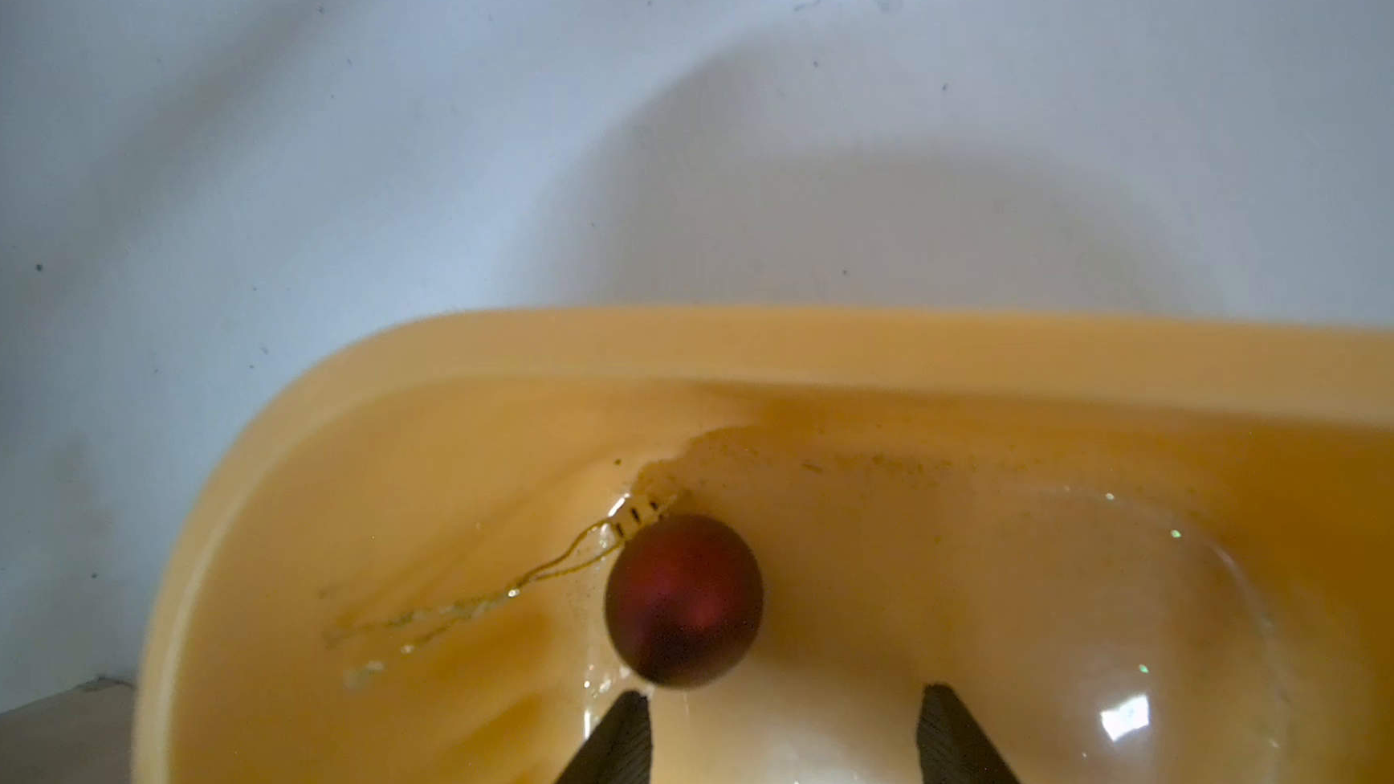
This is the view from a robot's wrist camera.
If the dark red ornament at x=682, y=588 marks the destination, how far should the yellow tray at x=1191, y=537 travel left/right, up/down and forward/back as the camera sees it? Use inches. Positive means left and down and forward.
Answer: (+3.4, +0.4, +0.3)
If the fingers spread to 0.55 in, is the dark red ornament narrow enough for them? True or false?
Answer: False
